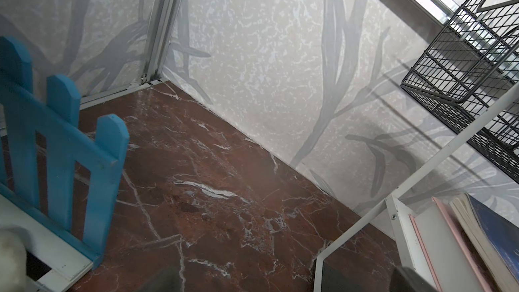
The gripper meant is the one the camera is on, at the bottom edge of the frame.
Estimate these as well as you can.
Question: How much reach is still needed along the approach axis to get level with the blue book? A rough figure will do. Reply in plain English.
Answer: Approx. 87 millimeters.

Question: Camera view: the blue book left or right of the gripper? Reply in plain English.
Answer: Hmm, right.

